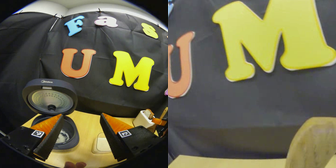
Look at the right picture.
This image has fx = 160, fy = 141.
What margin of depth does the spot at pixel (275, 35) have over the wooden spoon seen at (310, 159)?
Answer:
13.7 inches
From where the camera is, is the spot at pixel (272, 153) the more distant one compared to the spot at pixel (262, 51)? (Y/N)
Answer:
Y
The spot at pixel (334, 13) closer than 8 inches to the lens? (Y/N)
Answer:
N
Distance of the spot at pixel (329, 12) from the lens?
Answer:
13.2 inches
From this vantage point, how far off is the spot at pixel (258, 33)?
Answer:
17.6 inches
